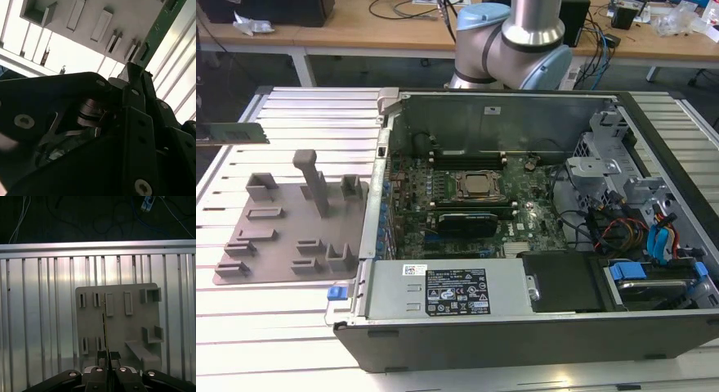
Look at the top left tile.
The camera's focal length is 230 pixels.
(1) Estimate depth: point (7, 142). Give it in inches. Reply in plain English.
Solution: Looking through the camera, point (7, 142) is about 2.8 inches away.
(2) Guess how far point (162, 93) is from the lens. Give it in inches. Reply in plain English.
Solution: The image puts point (162, 93) at a depth of 17.3 inches.
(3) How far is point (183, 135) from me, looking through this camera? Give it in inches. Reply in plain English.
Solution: In this image, the depth of point (183, 135) is roughly 3.9 inches.
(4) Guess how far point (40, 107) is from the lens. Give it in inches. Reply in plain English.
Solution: Point (40, 107) lies at roughly 3.4 inches from the camera.
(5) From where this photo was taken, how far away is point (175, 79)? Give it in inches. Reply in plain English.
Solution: Point (175, 79) lies at roughly 16.6 inches from the camera.
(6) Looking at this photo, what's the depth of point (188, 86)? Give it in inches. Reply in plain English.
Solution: The distance between the camera and point (188, 86) comes out to 16.7 inches.
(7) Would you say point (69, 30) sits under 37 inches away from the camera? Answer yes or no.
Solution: Yes
